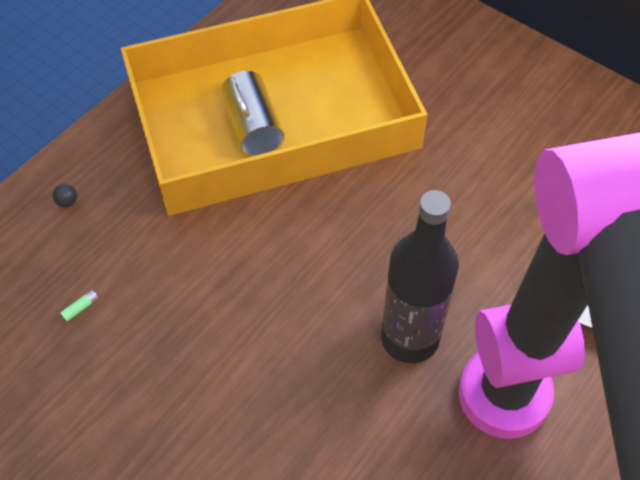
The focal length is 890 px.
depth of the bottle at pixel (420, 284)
About 0.96 meters
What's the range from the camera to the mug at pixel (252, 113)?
About 1.25 meters
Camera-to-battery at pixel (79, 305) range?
About 1.15 meters
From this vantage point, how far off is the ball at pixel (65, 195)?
About 1.22 meters
